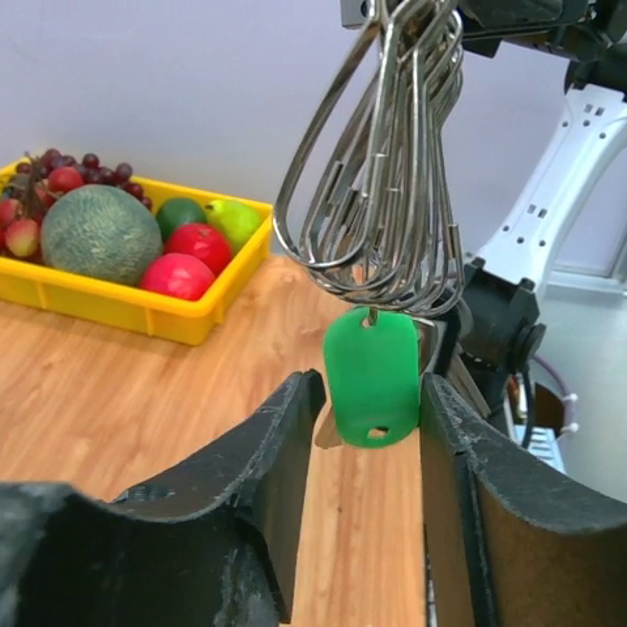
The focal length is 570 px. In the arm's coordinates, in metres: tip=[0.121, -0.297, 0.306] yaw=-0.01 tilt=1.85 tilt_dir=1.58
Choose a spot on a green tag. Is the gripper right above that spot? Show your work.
Green tag: pixel (372, 372)
Spot straight below the gripper: (364, 384)
Offset right in the picture ≈ 0.002 m
Offset up in the picture ≈ -0.002 m
Picture right, in the arm's axes = (cos(yaw), sin(yaw)) = (cos(-0.01), sin(-0.01)) = (1.000, -0.010)
Picture up, in the arm's axes = (-sin(yaw), cos(yaw)) = (0.010, 1.000)
Move = offset right × picture right + offset up × picture up = 0.002 × (1.000, -0.010) + (-0.002) × (0.010, 1.000) = (0.002, -0.002) m
Goal = tip + move = (0.121, -0.297) + (0.002, -0.002) = (0.123, -0.299) m
Length of the move = √(0.002² + (-0.002)²) = 0.003 m
Lined up (within 0.02 m)? 0.003 < 0.02, so yes
